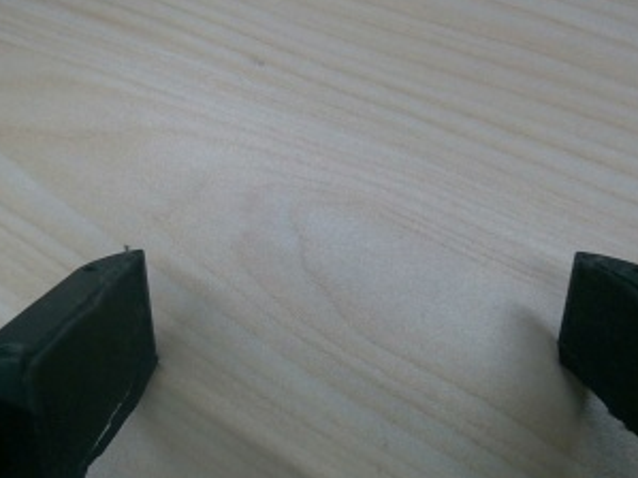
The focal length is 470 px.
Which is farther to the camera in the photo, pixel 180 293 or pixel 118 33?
pixel 118 33

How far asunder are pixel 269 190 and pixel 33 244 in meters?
0.058

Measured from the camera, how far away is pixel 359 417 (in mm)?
93

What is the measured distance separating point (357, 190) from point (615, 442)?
0.076 metres

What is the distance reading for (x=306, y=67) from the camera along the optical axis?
138mm

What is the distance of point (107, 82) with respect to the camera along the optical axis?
13.5cm

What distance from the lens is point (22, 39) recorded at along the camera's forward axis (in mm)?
144

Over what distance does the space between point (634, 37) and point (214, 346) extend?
156 millimetres

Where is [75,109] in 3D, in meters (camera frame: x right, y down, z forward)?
(-0.069, -0.037, 0.130)

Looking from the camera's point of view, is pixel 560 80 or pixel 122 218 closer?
pixel 122 218

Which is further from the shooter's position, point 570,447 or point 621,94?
point 621,94

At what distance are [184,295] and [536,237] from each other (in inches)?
3.32

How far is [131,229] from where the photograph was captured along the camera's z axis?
11.2 centimetres

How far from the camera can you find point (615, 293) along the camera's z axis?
7.2cm

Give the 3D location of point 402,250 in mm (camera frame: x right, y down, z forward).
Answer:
(20, 3, 110)

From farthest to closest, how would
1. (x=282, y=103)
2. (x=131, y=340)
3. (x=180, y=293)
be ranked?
(x=282, y=103) → (x=180, y=293) → (x=131, y=340)

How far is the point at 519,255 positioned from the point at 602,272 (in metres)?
0.035

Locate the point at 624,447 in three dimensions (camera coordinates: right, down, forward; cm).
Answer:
(6.0, 4.1, 9.1)

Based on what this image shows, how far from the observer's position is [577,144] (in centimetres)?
12.5

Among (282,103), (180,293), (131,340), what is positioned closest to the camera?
(131,340)

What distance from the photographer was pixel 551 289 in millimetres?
106

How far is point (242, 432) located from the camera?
9.1 cm

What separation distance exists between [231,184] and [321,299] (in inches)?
1.52
